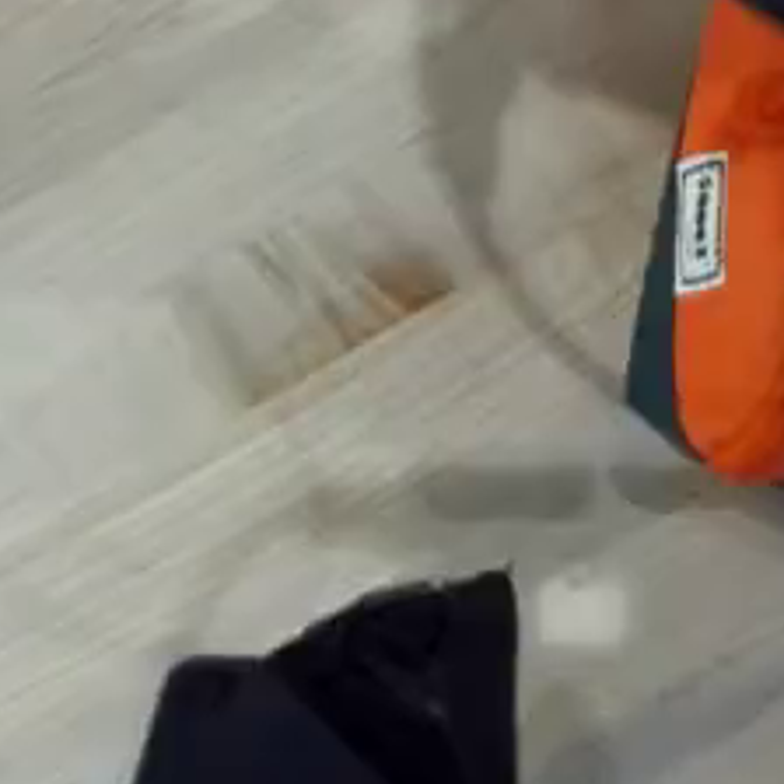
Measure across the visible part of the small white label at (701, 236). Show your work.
True size: about 3.6 cm
Opposite edges: (701, 155), (701, 288)
Size in pixels = 288 - 155 = 133 px
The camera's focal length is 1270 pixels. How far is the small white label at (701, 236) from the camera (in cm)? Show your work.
Depth = focal length * true size / size in pixels = 1270 * 3.6 / 133 = 34.4 cm
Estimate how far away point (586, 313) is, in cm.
38.9
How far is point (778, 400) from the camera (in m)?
0.321
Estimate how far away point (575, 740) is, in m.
0.381
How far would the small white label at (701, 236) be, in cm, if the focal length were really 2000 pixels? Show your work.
Depth = focal length * true size / size in pixels = 2000 * 3.6 / 133 = 54.1 cm
